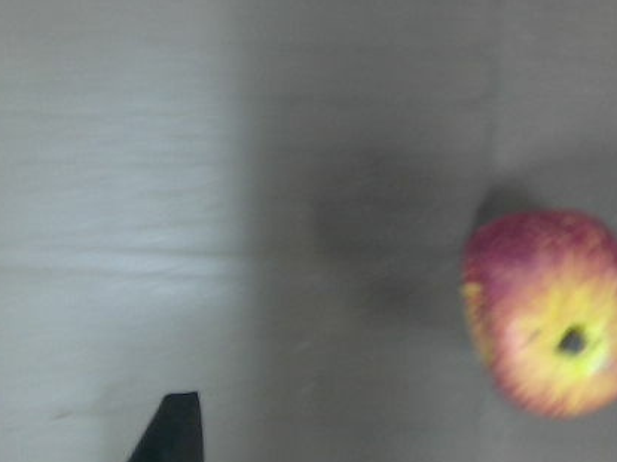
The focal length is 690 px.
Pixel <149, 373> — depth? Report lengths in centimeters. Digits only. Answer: 30.0
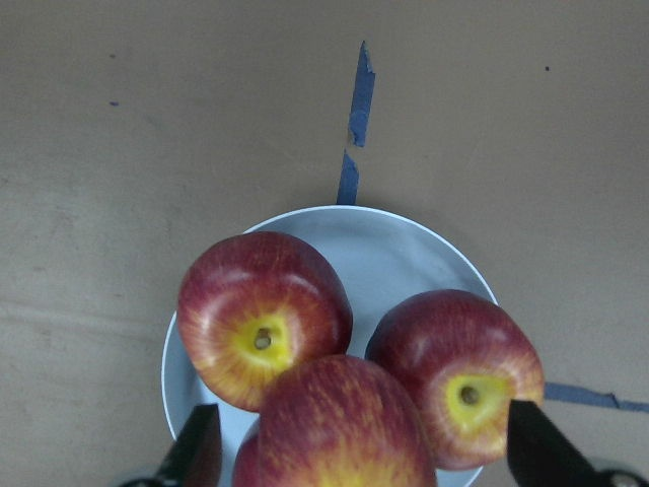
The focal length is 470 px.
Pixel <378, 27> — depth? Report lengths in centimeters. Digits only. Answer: 24.2
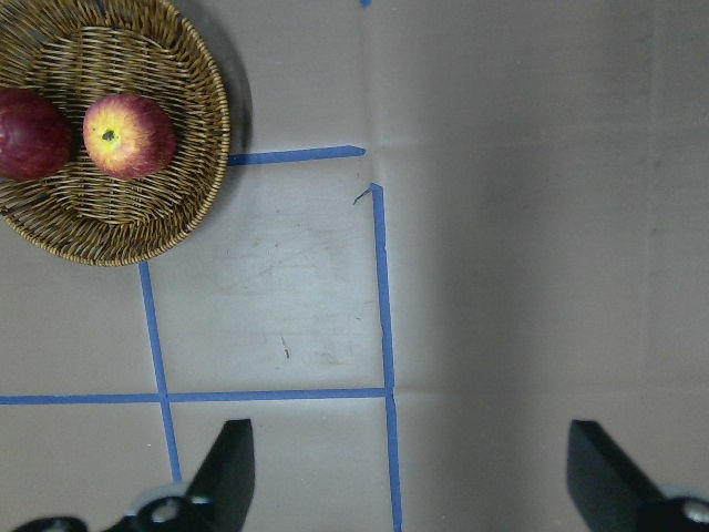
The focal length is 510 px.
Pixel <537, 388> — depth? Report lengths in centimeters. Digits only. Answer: 49.5
